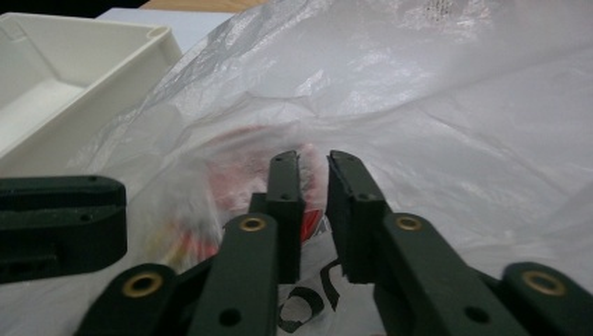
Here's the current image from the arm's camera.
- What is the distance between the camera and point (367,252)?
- 0.078 meters.
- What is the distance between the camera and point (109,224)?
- 0.100 meters.
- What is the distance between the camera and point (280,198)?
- 0.078 meters.
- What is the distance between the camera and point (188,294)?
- 0.061 meters.
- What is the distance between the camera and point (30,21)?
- 0.339 meters.
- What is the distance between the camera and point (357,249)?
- 0.078 meters.
